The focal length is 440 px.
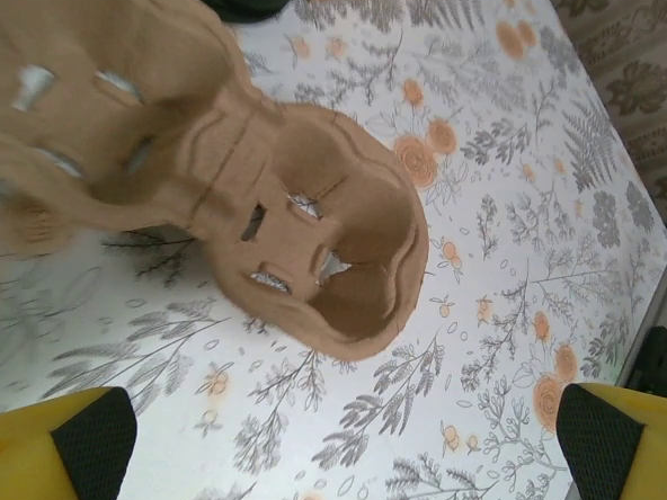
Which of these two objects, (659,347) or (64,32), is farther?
(659,347)

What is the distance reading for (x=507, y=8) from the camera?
0.433m

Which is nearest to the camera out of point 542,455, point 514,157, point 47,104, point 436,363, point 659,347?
point 47,104

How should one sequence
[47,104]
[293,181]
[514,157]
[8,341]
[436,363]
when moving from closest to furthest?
[8,341] → [47,104] → [293,181] → [436,363] → [514,157]

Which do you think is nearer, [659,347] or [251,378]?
[251,378]

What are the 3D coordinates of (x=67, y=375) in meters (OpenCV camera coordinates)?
(-0.100, 0.047, 0.165)

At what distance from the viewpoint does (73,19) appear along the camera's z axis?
0.178m

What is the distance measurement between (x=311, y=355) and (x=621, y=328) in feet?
1.105

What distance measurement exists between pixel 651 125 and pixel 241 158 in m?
0.585

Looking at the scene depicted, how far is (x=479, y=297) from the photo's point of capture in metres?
0.305

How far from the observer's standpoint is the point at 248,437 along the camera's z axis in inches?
7.72

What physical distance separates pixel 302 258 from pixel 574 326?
26.1 cm

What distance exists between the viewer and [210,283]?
203mm

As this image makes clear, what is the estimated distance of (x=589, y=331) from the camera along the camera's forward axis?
37.4 cm

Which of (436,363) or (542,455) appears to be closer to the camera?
(436,363)

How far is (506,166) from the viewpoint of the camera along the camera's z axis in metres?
0.364

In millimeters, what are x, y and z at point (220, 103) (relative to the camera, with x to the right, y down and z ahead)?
(-47, -61, 182)

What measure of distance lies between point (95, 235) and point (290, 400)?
0.114m

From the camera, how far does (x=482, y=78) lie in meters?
0.376

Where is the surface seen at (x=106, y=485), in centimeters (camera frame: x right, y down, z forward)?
(-4.5, 4.6, 8.6)

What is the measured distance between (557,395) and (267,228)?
25.8 centimetres

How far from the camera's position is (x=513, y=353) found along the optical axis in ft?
1.020
